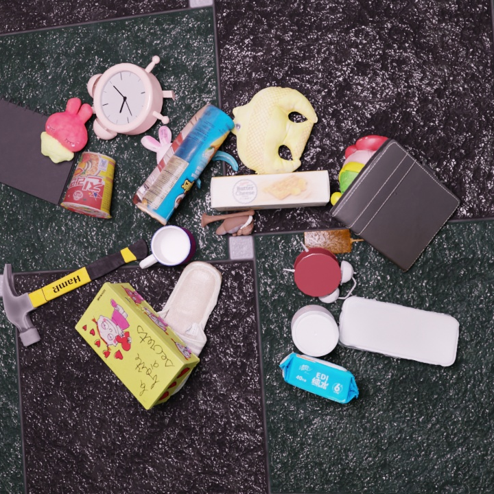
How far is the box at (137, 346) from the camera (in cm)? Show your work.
Edges: (93, 299), (179, 391)
Physical span parallel to the image plane: about 23.4 cm
Span in the image = sqrt((179 - 93)^2 + (391 - 299)^2) = 126 px
Focal length: about 630 px
Distance = focal length * physical span / span in the image = 630 * 23.4 / 126 = 117.0 cm
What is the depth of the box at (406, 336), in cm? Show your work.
Edges: (338, 319), (458, 343)
Physical span parallel to the image plane: about 22.0 cm
Span in the image = sqrt((458 - 338)^2 + (343 - 319)^2) = 122 px
Distance = focal length * physical span / span in the image = 630 * 22.0 / 122 = 113.6 cm
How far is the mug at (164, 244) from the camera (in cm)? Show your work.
Edges: (140, 266), (192, 234)
Physical span parallel to the image plane: about 11.7 cm
Span in the image = sqrt((192 - 140)^2 + (266 - 234)^2) = 61 px
Distance = focal length * physical span / span in the image = 630 * 11.7 / 61 = 120.8 cm
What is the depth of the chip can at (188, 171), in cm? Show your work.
Edges: (222, 111), (147, 214)
Physical span parallel to the image plane: about 23.5 cm
Span in the image = sqrt((222 - 147)^2 + (214 - 111)^2) = 127 px
Distance = focal length * physical span / span in the image = 630 * 23.5 / 127 = 116.6 cm
